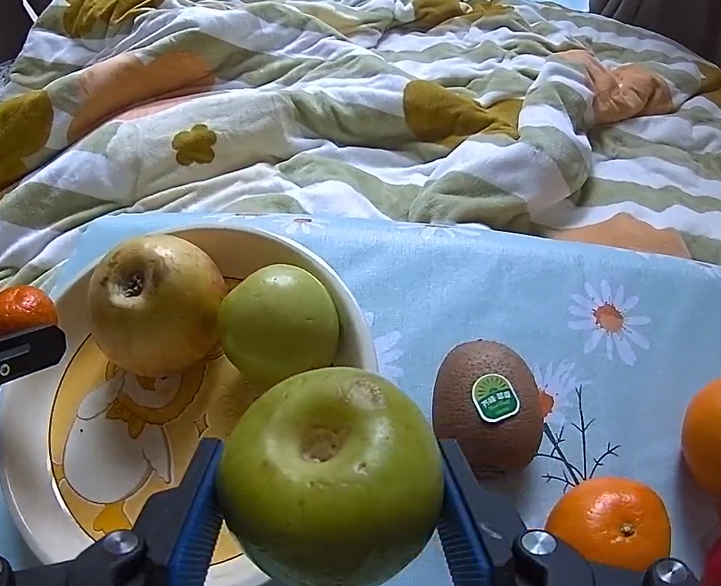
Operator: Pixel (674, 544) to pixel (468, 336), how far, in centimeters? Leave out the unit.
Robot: 15.6
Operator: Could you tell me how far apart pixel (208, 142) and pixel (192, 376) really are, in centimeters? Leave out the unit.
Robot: 47.8
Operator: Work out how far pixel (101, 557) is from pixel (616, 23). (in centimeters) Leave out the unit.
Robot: 129.5
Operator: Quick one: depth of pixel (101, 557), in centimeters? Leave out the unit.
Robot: 6.3
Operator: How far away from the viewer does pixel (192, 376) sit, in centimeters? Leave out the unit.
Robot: 22.9
